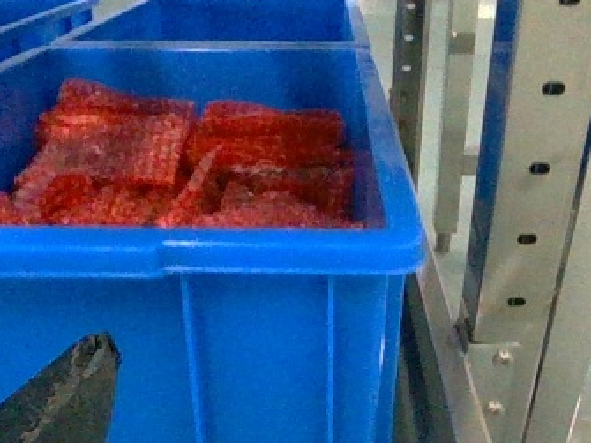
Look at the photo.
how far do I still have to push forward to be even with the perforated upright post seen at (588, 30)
About 291 millimetres

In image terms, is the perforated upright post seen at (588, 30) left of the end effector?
No

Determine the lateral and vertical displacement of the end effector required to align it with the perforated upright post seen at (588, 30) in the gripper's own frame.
Right: 120 millimetres and down: 37 millimetres

